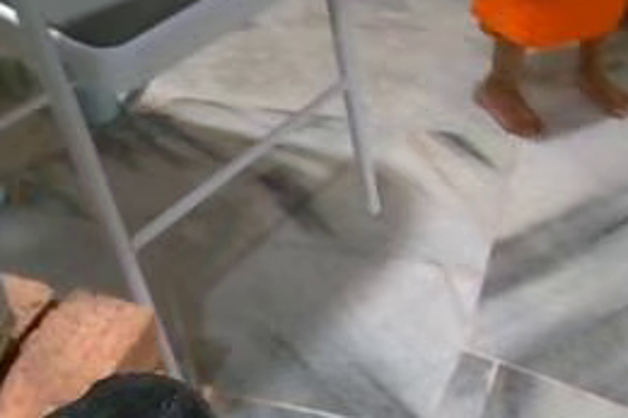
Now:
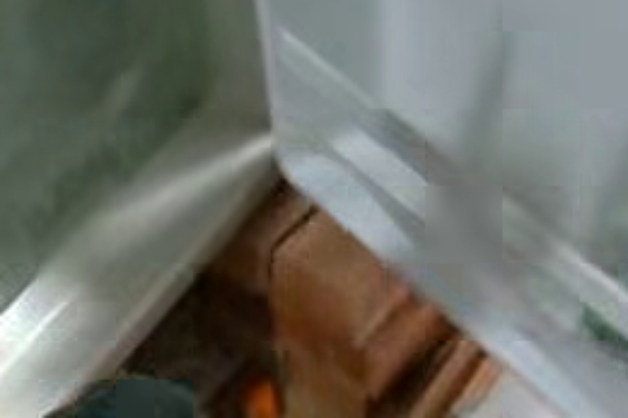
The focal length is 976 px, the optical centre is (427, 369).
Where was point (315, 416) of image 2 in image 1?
out of view
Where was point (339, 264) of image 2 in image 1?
out of view
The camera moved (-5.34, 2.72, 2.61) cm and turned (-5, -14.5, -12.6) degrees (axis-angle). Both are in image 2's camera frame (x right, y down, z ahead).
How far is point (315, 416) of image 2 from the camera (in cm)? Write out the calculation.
Same point in image 1: out of view, so can't triangulate
Depth by eye ~ 93.3 cm
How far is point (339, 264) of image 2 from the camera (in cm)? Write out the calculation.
Same point in image 1: out of view, so can't triangulate
Depth by eye ~ 80.1 cm
